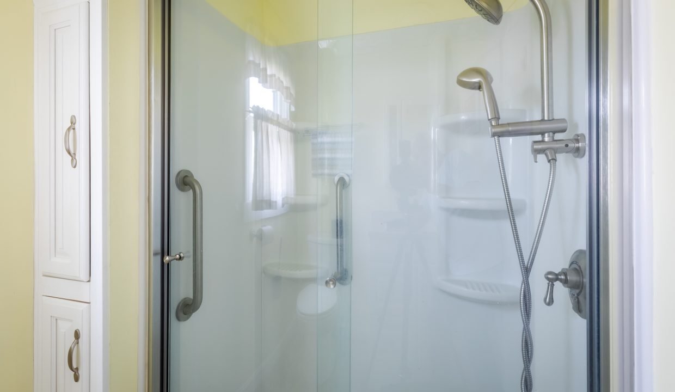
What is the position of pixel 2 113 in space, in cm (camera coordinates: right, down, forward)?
(-97, -24, 86)

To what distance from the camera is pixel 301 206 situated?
1138 mm

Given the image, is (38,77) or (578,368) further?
(38,77)

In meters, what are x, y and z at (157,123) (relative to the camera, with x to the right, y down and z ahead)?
(-0.57, -0.23, 0.94)

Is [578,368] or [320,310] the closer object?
[578,368]

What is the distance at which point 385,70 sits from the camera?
1.11m

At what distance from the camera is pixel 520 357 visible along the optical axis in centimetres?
92

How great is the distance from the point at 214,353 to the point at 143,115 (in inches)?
35.0

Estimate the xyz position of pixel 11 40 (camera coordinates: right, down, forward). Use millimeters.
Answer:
(-956, -457, 879)

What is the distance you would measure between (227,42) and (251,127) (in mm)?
333

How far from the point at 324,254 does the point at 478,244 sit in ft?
1.73

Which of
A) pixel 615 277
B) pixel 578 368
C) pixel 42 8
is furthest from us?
pixel 42 8

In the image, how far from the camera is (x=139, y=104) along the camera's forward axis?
0.91m

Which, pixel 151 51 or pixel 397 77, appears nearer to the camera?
pixel 151 51

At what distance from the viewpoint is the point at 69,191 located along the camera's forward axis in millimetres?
832

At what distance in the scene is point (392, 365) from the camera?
1.11 m

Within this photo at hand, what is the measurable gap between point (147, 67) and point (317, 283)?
0.90 meters

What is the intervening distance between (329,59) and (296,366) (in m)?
1.15

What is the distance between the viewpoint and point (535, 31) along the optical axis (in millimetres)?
878

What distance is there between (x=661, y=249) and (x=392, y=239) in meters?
0.72

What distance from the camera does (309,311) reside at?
3.66 ft

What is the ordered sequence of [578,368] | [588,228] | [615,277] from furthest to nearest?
[578,368]
[588,228]
[615,277]

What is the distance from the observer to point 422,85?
3.46 feet
